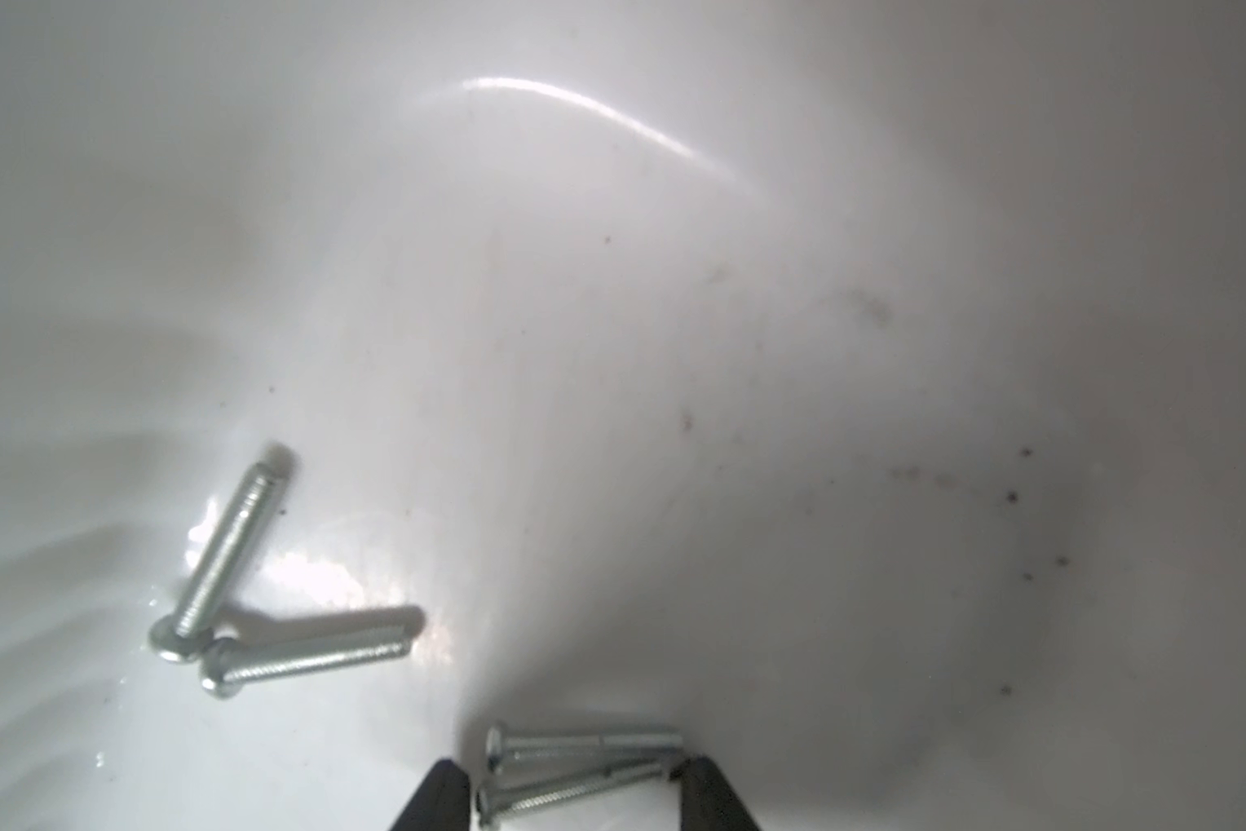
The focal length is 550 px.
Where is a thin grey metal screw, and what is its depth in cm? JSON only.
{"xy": [183, 634], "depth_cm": 9.4}
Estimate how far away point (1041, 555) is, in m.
0.086
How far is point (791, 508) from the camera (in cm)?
8.6
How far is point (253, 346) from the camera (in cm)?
8.3
